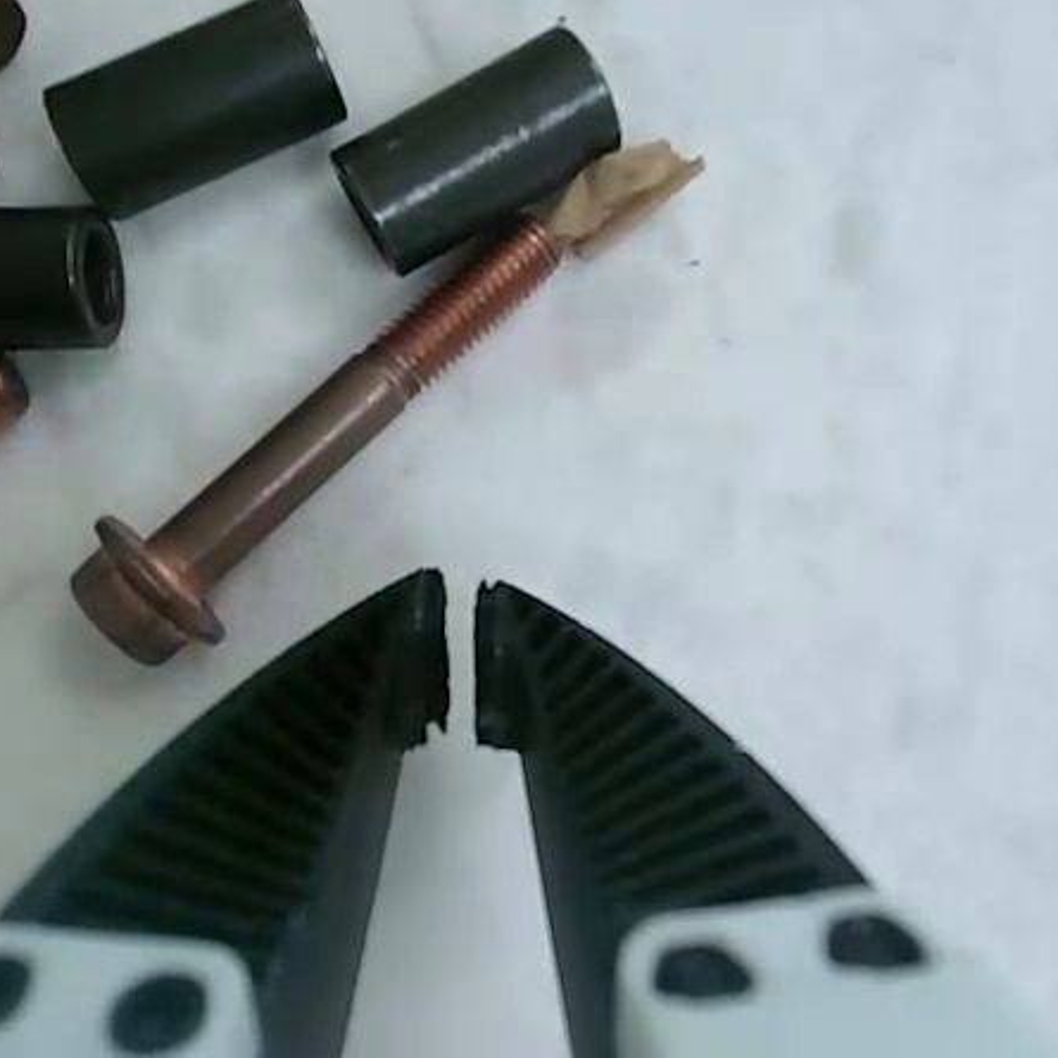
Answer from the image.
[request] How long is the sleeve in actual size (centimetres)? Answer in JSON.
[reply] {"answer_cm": 3.6}
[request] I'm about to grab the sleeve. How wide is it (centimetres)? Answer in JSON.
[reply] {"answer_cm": 1.8}
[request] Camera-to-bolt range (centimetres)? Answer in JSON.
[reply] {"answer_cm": 13.7}
